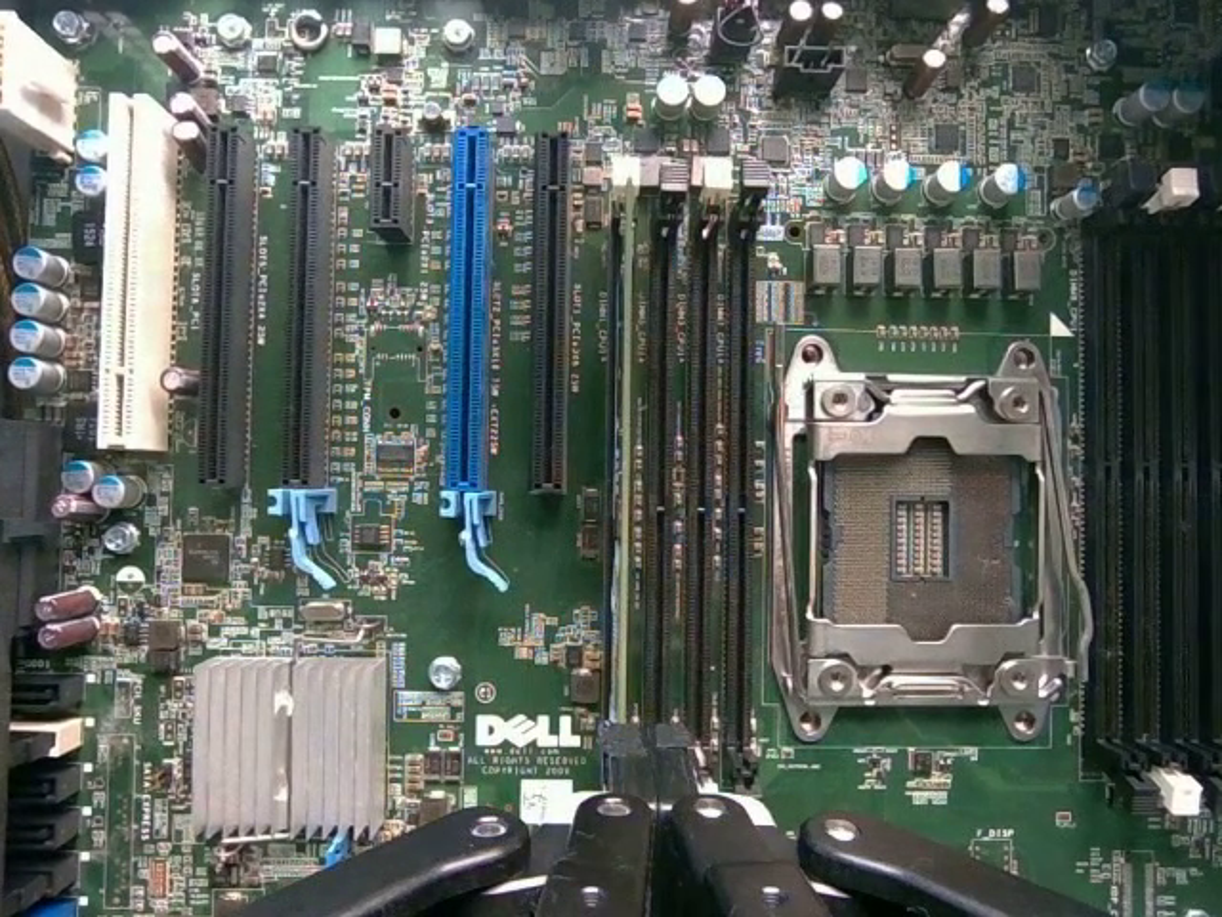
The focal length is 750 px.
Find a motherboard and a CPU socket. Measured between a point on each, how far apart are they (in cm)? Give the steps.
Motherboard: at (520, 390), depth ≈ 19.4 cm
CPU socket: at (923, 533), depth ≈ 19.3 cm
Difference in the image plane ≈ 11.0 cm
Depth difference = 19.4 - 19.3 = 0.1 cm
Distance = sqrt(difference in the image plane^2 + depth difference^2) = sqrt(11.0^2 + 0.1^2) = 11.0 cm
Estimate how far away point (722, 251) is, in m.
0.195
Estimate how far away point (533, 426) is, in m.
0.192
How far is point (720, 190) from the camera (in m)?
0.178
